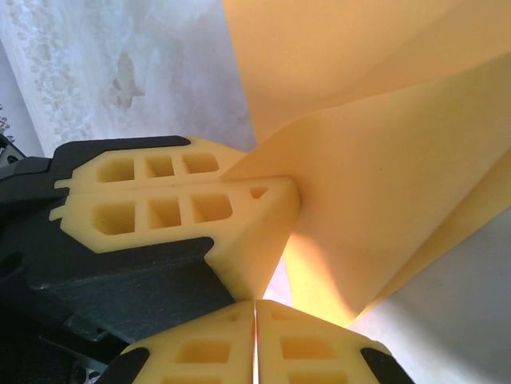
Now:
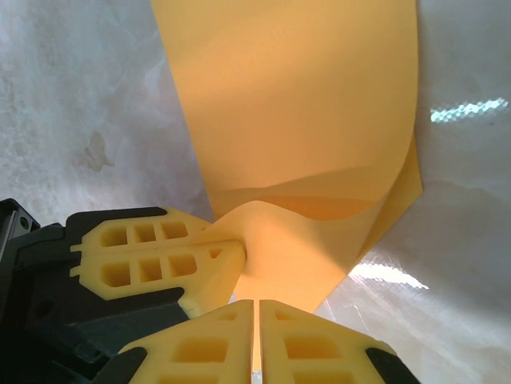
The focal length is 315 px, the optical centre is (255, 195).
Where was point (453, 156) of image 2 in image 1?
out of view
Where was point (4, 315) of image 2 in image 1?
out of view
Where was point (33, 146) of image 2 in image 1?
[68, 92]
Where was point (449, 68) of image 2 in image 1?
out of view
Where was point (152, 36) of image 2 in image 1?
out of view
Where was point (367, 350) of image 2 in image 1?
on the gripper
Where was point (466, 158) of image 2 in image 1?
out of view
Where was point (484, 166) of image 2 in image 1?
out of view
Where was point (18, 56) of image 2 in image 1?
out of view
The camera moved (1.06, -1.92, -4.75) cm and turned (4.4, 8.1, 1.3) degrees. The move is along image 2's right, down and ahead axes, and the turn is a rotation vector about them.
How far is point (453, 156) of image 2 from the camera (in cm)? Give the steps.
In image 1: out of view, so can't triangulate
Depth by eye ≈ 7.8 cm
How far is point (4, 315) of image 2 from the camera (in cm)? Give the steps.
In image 1: out of view, so can't triangulate
Depth by eye ≈ 9.5 cm
